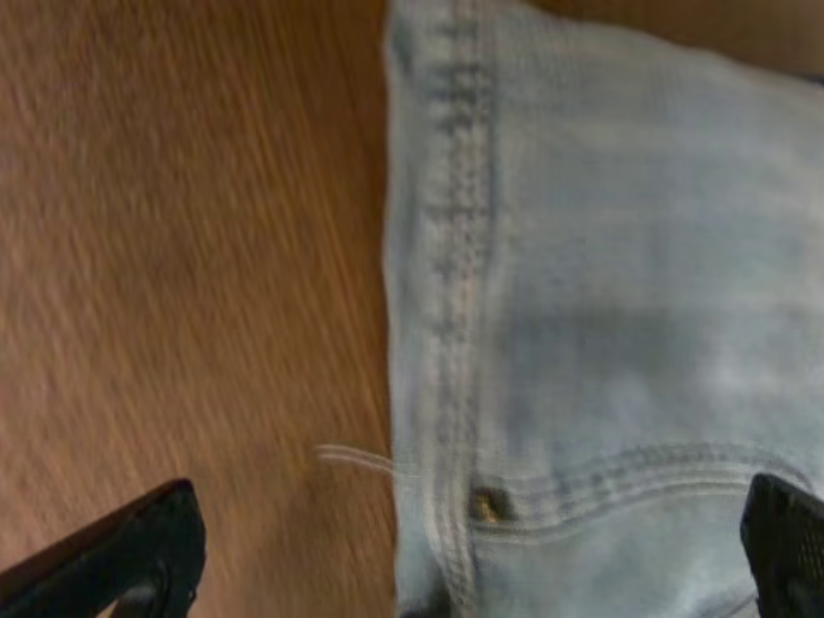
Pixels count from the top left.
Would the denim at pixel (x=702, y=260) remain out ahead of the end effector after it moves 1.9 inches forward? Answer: Yes.
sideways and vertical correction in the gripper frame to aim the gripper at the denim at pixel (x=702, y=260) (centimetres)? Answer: Shift 5.7 centimetres to the right and 2.2 centimetres up.
